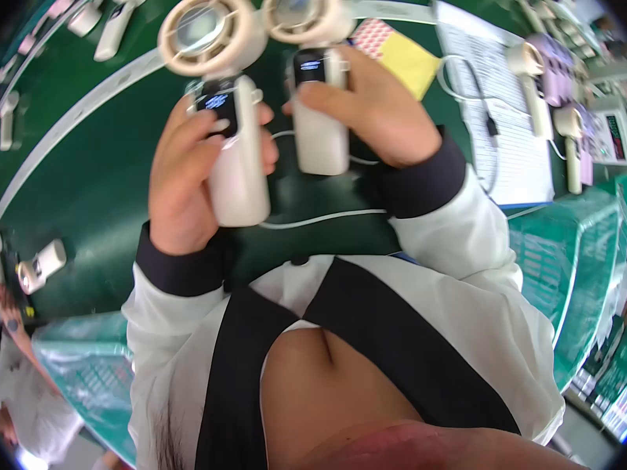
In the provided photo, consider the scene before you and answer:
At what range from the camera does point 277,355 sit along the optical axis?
172 millimetres

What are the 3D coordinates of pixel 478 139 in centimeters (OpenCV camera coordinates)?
(21.5, -12.5, 24.1)

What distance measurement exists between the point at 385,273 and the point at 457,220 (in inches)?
3.20

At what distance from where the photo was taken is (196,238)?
0.531ft

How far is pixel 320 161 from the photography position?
0.626ft

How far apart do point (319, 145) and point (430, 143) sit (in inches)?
3.36

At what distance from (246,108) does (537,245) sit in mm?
556

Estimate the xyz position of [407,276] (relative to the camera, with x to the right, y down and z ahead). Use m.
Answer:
(0.083, 0.036, 0.201)

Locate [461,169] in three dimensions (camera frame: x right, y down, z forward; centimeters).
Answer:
(12.8, -5.7, 17.5)

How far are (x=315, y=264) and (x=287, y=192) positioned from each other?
11.4cm

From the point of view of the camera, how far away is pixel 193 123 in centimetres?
11.0

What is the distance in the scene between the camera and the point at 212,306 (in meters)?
0.222

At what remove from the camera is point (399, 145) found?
0.146 meters

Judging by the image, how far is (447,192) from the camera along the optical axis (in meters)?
0.173

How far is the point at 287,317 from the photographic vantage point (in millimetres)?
175

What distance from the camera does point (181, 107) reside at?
0.126m
